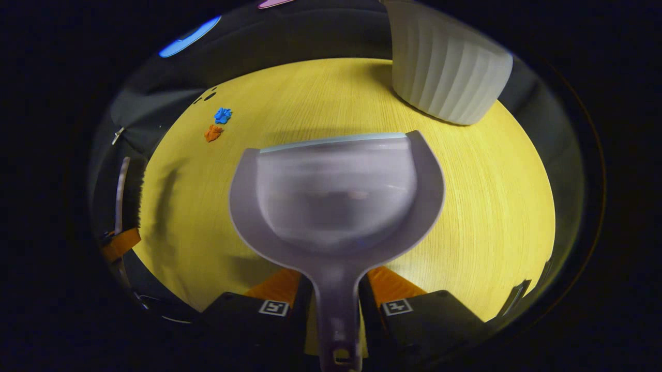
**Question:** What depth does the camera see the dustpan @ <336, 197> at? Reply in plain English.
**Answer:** The depth is 16 cm.

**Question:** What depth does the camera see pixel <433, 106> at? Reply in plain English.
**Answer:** The depth is 18 cm.

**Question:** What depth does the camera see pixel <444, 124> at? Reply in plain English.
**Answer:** The depth is 19 cm.

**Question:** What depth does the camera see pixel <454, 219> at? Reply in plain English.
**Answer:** The depth is 14 cm.

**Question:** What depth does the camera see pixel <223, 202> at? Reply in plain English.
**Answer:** The depth is 18 cm.

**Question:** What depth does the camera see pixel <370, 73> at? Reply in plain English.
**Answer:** The depth is 28 cm.

